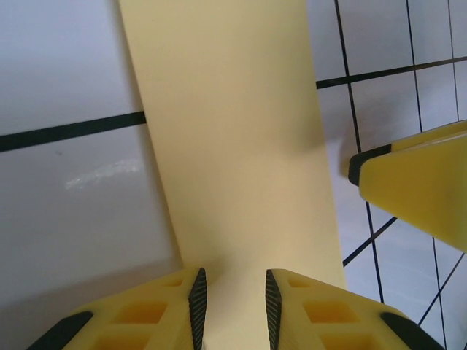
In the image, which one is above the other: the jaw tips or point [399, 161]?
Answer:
Point [399, 161].
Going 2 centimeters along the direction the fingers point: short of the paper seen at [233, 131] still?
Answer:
yep
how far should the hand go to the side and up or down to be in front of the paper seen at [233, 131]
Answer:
0 centimeters left and 4 centimeters up.
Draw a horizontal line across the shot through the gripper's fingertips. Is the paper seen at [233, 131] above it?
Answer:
Yep.
